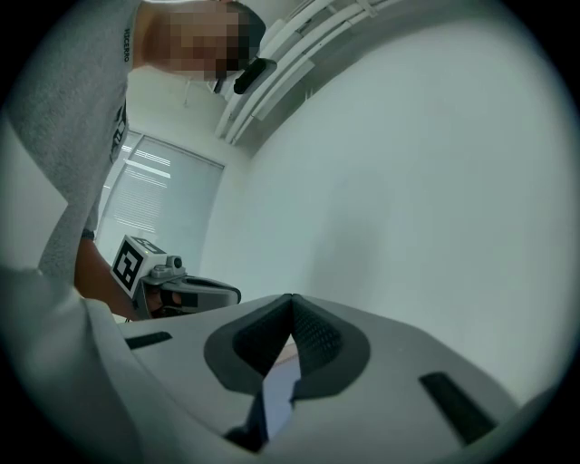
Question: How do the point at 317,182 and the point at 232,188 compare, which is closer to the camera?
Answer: the point at 317,182

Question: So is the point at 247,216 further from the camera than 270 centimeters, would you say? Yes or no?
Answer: no

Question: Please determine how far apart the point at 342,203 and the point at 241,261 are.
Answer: 84.6 centimeters

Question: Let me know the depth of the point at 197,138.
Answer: 120.3 centimeters

